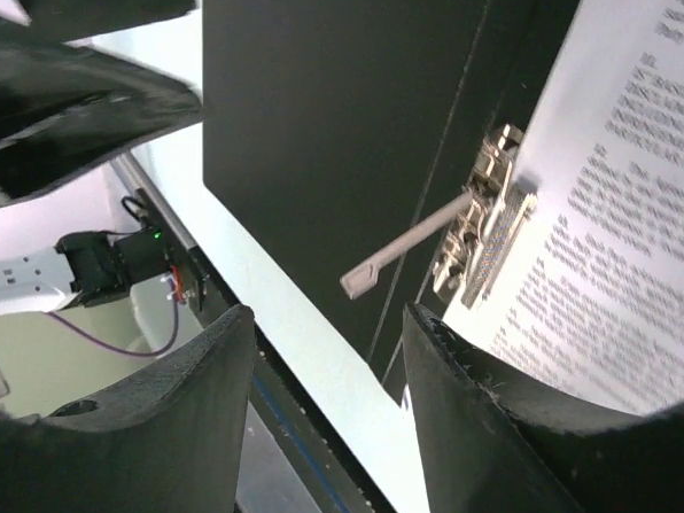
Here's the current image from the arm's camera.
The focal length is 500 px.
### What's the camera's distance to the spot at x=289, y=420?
Its depth is about 517 mm.

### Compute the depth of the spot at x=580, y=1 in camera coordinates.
The depth is 156 mm.

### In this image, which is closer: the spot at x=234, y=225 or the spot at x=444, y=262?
Should be the spot at x=444, y=262.

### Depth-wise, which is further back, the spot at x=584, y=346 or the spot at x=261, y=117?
The more distant is the spot at x=261, y=117.

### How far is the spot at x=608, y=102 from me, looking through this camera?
Its depth is about 159 mm.

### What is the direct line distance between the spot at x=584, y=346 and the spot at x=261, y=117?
252 mm

